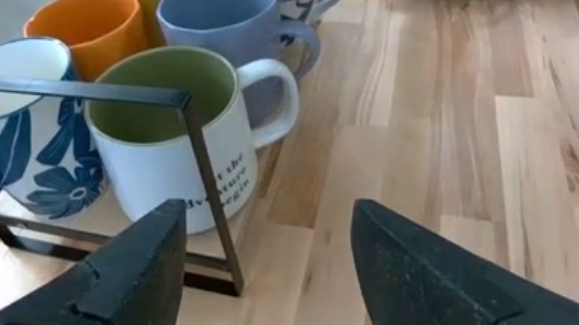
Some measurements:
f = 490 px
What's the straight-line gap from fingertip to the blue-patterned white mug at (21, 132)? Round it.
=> approx. 22 cm
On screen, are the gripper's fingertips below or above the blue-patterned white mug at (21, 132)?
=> below
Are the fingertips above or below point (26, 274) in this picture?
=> above
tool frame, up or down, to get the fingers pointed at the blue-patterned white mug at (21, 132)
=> down
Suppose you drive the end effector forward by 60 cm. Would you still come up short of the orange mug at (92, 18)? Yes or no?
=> no
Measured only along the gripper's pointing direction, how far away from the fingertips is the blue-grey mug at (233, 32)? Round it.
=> approx. 24 cm
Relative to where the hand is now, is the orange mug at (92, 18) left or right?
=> left
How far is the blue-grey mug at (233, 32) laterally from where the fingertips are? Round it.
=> 1 cm to the left
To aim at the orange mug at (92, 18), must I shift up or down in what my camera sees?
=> up
